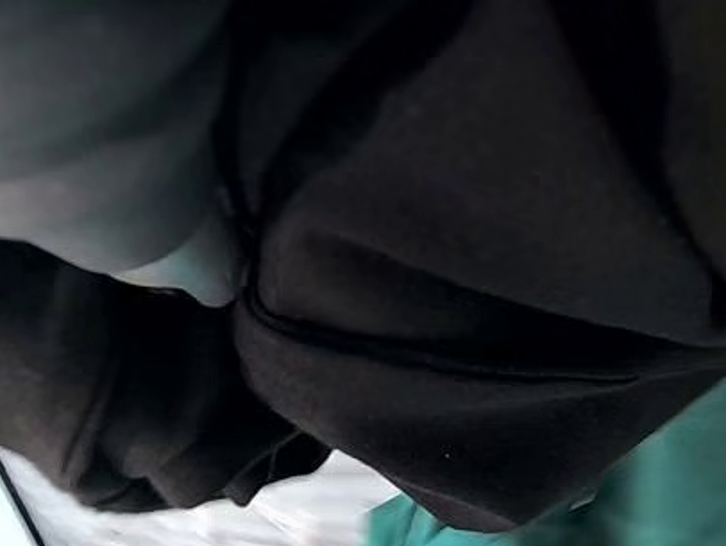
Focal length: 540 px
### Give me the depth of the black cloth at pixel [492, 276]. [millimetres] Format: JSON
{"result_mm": 80}

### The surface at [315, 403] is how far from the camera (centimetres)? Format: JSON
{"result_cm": 9.1}

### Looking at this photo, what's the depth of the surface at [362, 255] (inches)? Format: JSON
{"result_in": 3.2}

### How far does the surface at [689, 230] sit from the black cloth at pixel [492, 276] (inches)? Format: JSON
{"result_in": 1.0}

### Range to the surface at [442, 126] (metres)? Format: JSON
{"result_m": 0.068}

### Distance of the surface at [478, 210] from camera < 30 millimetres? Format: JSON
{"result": false}

